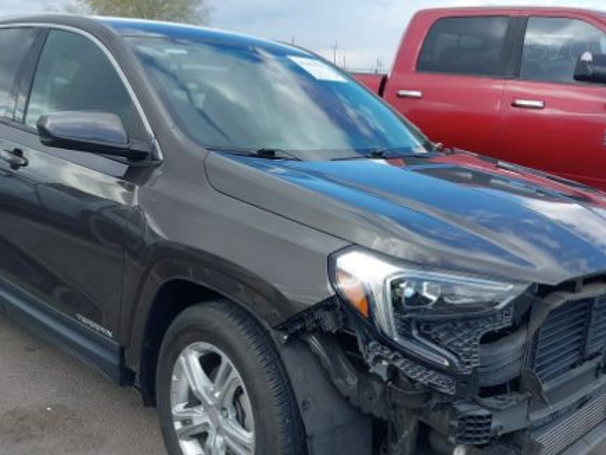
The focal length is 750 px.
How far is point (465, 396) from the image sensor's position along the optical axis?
7.36 feet

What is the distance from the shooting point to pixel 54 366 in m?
4.22

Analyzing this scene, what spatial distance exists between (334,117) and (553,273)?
155cm

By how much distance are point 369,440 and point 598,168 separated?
4.19m

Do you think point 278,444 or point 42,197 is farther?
point 42,197

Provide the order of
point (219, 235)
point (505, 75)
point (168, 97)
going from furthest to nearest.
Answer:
point (505, 75) > point (168, 97) > point (219, 235)

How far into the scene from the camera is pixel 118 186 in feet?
10.1

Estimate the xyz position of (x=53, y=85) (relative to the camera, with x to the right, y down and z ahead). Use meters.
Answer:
(-1.20, -0.68, 3.69)

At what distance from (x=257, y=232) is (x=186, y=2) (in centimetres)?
4849

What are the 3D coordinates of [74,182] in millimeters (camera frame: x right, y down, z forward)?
(-987, -193, 3285)

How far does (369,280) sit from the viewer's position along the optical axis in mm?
2283

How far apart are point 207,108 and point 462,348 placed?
5.09 ft

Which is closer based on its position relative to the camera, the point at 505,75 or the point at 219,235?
the point at 219,235

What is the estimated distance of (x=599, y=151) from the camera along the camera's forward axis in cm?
586

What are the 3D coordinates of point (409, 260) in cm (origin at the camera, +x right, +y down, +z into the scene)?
(32, 10, 229)

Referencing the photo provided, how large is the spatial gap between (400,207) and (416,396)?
0.65 metres

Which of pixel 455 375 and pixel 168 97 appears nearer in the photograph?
pixel 455 375

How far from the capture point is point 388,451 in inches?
98.2

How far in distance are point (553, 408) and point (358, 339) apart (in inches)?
29.9

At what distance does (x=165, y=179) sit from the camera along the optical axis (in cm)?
292

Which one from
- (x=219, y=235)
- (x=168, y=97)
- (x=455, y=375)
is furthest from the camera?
(x=168, y=97)

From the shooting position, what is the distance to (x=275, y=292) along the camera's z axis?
7.94ft

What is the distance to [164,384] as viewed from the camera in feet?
9.69
